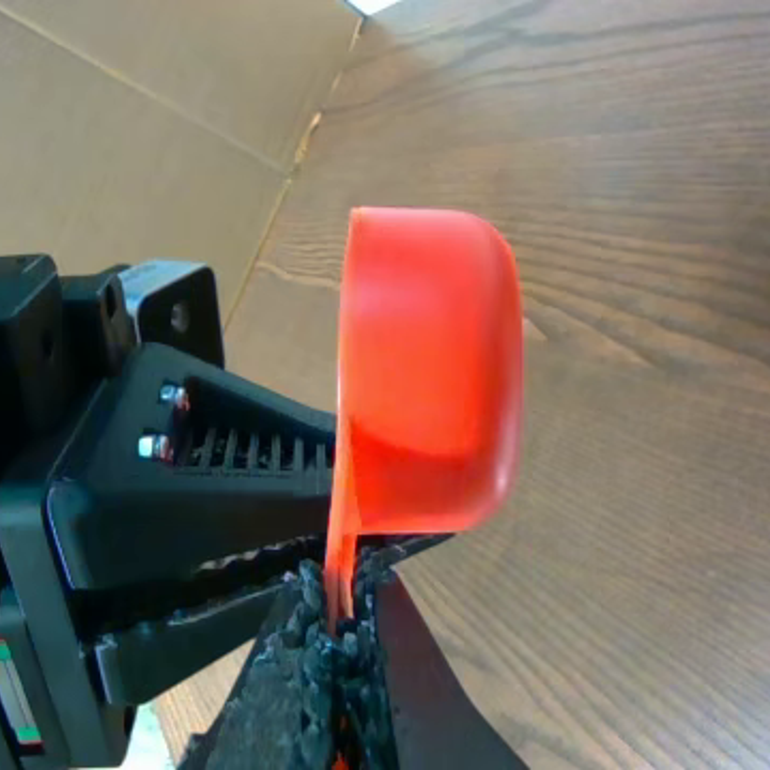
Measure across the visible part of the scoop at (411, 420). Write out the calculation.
Real span: about 2.6 cm
Edges: (338, 416), (517, 426)
Span in pixels = sqrt((517 - 338)^2 + (426 - 416)^2) = 179 px
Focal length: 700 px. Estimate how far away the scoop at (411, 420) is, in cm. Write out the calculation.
Distance = focal length * real span / span in pixels = 700 * 2.6 / 179 = 10.2 cm
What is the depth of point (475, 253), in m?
0.100
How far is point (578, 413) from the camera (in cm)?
38.1
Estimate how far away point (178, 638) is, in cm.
12.9
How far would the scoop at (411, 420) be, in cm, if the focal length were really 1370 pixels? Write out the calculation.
Distance = focal length * real span / span in pixels = 1370 * 2.6 / 179 = 19.9 cm
